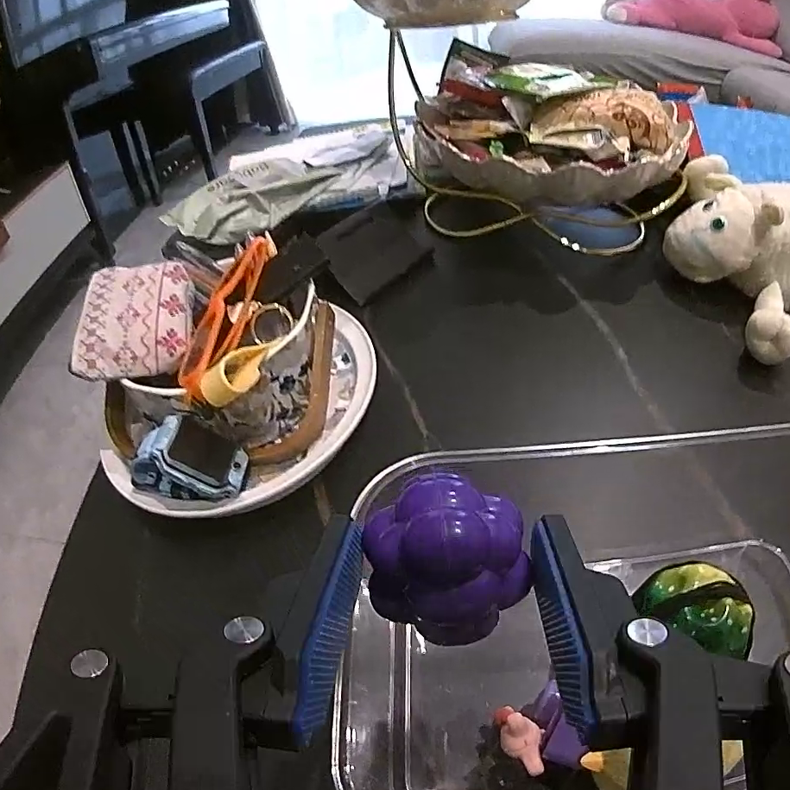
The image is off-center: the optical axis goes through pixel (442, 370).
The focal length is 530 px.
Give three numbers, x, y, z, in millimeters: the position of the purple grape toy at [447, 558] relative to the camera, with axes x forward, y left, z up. (100, 0, -32)
